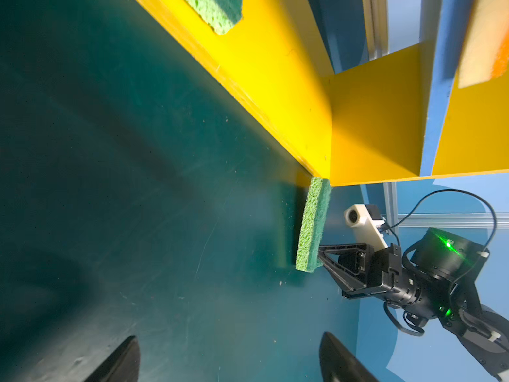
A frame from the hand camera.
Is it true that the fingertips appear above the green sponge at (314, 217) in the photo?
no
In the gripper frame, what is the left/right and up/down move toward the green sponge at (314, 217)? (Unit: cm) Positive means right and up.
+11.4, -4.1
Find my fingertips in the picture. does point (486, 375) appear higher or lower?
lower
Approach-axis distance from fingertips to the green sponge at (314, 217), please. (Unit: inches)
7.7
